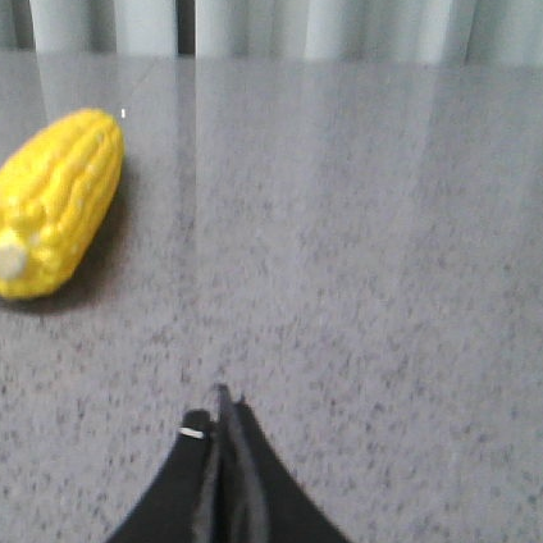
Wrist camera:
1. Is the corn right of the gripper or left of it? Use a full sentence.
Compared with the jaws, the corn is off to the left.
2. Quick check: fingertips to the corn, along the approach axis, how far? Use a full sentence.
Along the gripper's pointing direction, the corn lies ahead of the fingertips by 5.3 inches.
